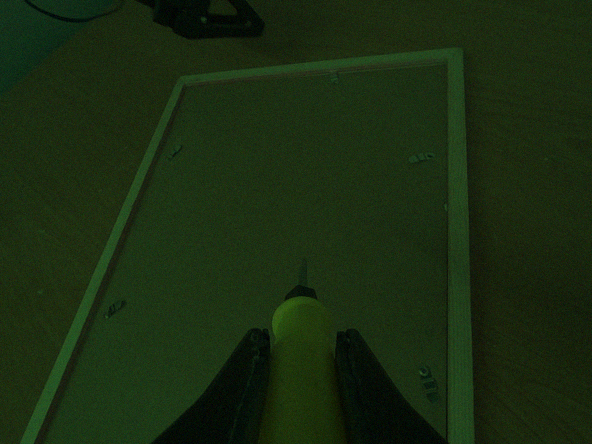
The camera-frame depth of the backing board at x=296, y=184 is 351 mm.
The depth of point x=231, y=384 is 63 mm.
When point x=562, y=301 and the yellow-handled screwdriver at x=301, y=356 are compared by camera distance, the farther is point x=562, y=301.
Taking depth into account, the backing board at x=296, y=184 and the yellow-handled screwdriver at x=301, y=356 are 282 mm apart.
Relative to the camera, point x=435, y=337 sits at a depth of 257 mm.
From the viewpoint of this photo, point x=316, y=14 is 474 mm away.
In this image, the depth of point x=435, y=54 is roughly 379 mm.
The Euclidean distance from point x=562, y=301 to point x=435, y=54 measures 269 mm.
